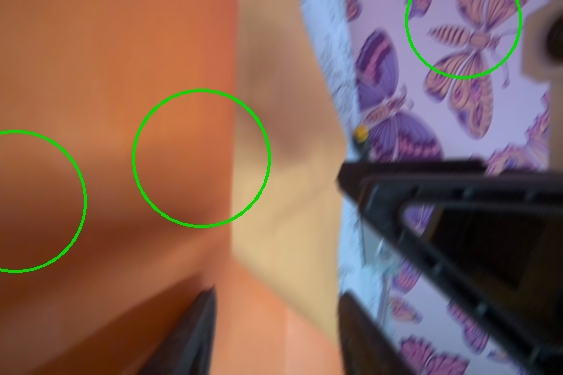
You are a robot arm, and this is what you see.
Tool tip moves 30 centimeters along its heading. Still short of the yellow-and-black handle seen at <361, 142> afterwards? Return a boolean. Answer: true
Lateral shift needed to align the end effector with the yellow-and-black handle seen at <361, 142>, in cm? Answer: 16.2 centimeters to the right
